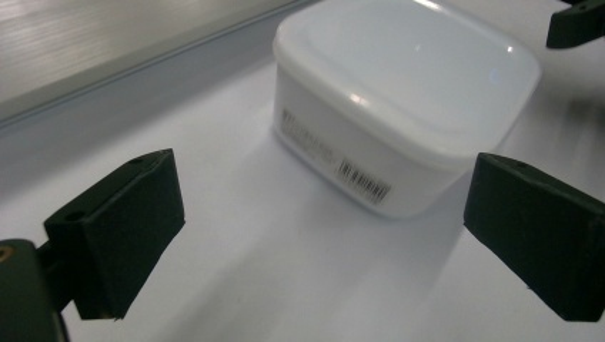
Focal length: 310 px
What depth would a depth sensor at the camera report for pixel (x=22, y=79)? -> 7 inches
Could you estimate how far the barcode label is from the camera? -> 6 inches
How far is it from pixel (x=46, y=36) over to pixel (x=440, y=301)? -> 11 inches
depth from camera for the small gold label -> Not in the image
